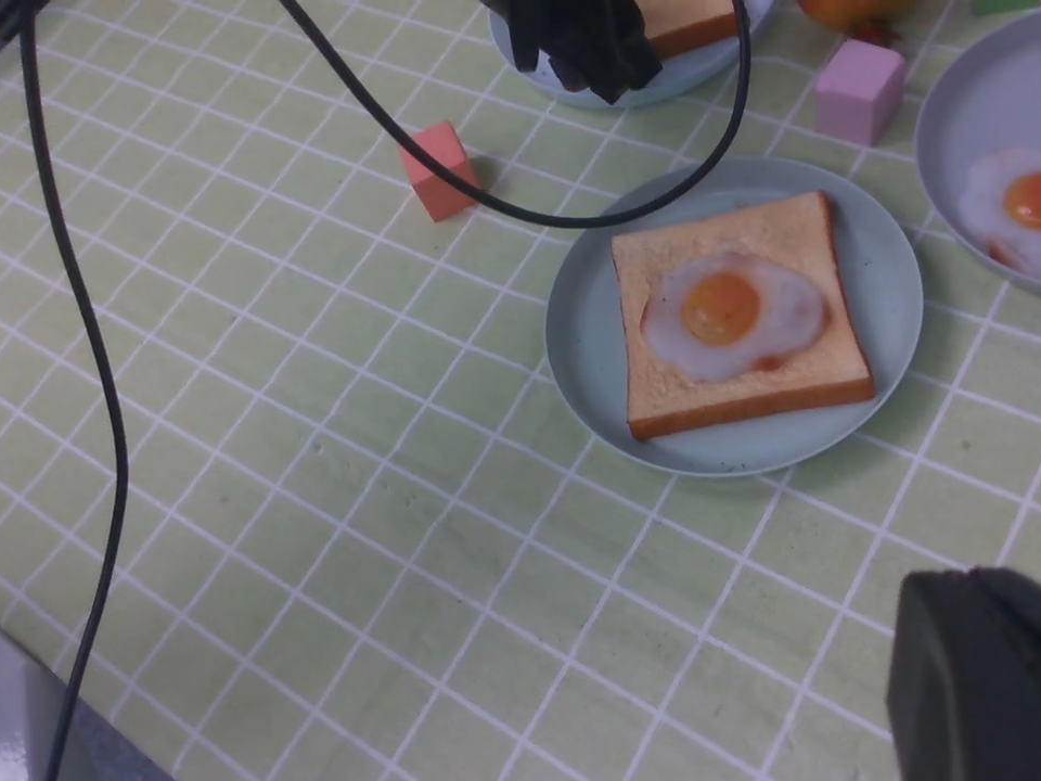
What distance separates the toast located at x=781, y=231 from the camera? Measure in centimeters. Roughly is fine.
Depth: 50cm.
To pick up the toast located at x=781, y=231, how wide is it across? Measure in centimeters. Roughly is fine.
11cm wide.
